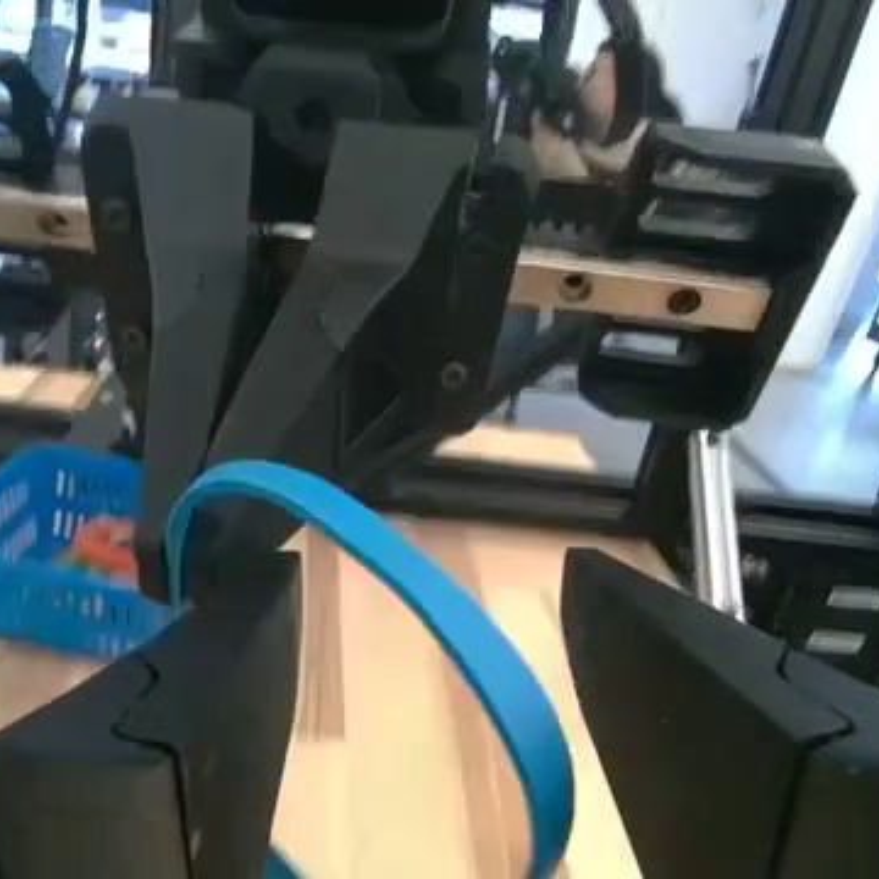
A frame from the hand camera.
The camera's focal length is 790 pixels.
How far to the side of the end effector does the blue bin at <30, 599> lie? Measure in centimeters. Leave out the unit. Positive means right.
-17
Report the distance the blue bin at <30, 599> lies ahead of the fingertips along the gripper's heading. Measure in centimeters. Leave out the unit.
22
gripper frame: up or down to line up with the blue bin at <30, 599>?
down
